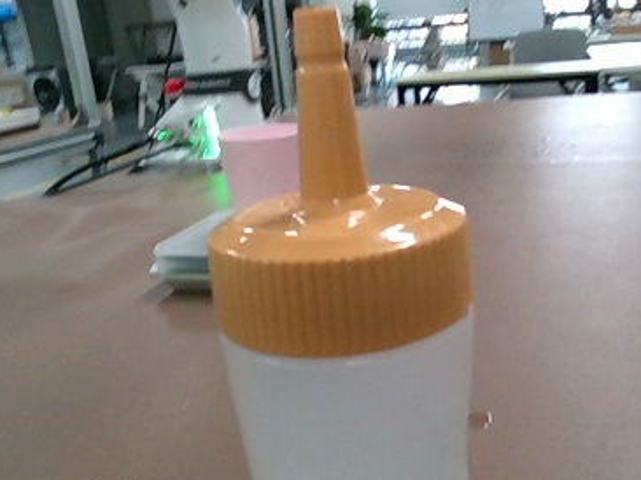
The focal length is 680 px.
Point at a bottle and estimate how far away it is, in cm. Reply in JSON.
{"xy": [340, 279], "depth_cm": 11.5}
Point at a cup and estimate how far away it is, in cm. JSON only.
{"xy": [260, 155], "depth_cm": 53.1}
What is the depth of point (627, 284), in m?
0.508
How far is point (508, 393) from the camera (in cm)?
37.4
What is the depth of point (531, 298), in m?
0.496
